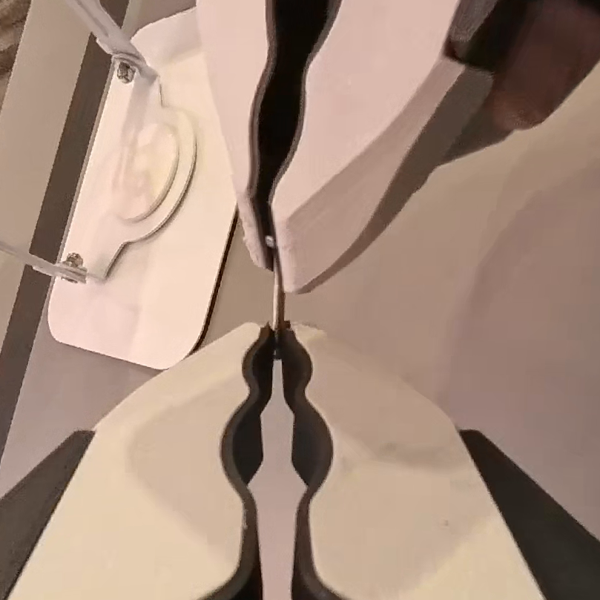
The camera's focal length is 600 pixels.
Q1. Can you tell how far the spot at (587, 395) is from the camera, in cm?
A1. About 19.4 cm

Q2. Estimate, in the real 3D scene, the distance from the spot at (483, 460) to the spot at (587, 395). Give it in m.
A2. About 0.126 m

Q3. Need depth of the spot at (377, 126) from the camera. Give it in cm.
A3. About 10.1 cm

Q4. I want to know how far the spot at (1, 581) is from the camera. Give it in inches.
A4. About 2.6 in

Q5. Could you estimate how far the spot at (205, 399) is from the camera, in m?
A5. About 0.099 m

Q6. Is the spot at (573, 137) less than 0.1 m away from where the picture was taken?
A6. No

